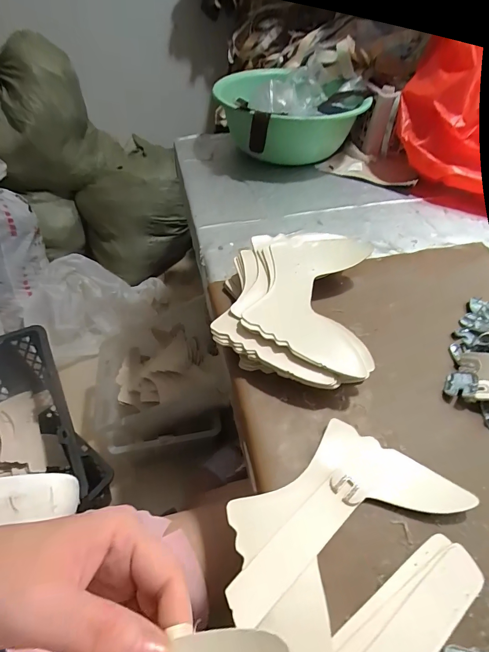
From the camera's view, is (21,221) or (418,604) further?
(21,221)

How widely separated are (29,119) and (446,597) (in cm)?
149.0

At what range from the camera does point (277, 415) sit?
362 millimetres

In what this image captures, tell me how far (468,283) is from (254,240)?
0.314m

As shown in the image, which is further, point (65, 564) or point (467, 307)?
point (467, 307)

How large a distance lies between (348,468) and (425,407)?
12.3cm

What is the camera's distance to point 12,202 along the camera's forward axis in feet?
3.734

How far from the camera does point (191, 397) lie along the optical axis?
85.2cm

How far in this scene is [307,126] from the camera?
0.615 meters

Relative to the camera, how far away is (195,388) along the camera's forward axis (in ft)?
2.783

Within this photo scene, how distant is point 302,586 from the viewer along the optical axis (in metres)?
0.265

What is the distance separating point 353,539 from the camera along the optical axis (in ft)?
0.941

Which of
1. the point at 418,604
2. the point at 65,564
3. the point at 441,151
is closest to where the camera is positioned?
the point at 65,564

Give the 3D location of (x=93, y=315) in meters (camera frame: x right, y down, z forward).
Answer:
(-0.560, -0.040, 1.260)

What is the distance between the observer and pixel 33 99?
1.135 metres

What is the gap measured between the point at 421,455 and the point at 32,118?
4.578ft

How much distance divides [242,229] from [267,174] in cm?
20.1

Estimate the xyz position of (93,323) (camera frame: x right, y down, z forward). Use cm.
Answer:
(-56.5, -0.9, 127.3)

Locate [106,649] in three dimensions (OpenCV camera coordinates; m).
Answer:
(-0.055, 0.128, 0.135)

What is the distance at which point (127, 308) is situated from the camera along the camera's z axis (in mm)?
1288

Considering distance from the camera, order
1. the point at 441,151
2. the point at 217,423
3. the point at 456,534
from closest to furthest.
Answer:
the point at 456,534 < the point at 441,151 < the point at 217,423

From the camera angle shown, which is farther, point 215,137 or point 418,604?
point 215,137

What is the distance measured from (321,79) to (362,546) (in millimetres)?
834
